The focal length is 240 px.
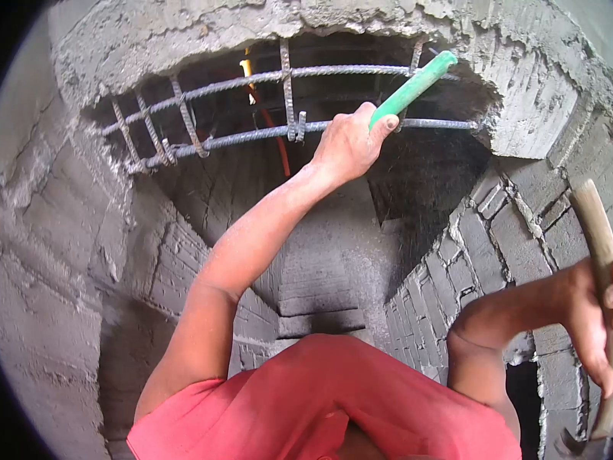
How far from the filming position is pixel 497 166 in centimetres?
59.3

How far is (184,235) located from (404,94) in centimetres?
65.2

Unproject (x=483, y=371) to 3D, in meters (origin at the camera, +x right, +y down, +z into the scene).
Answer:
(0.229, 0.194, 0.202)

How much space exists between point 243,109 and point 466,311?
4.896ft

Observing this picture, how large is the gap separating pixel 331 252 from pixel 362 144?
265.9cm

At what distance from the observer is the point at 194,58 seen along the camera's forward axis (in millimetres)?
214

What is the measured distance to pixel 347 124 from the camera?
0.935 ft

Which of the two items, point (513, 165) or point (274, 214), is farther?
point (513, 165)

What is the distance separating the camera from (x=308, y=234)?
317.4 cm

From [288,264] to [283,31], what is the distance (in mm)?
2521

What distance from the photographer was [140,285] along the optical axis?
414 millimetres

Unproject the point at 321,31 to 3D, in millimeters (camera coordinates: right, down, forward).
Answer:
(10, -230, 201)

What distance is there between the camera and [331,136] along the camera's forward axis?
30.2cm

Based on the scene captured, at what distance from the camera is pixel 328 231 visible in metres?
3.198

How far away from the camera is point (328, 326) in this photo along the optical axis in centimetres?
175.8

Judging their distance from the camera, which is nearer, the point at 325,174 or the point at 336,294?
the point at 325,174

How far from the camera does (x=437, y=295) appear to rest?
4.024ft

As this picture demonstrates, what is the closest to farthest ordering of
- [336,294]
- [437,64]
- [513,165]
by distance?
[437,64] < [513,165] < [336,294]

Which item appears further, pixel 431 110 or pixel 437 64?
pixel 431 110

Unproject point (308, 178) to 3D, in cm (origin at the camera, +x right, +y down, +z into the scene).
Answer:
(0.2, -6.7, 30.5)

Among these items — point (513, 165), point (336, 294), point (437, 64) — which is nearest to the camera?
point (437, 64)

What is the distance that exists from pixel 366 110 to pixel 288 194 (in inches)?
6.19

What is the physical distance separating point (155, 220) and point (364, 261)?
262.0 centimetres
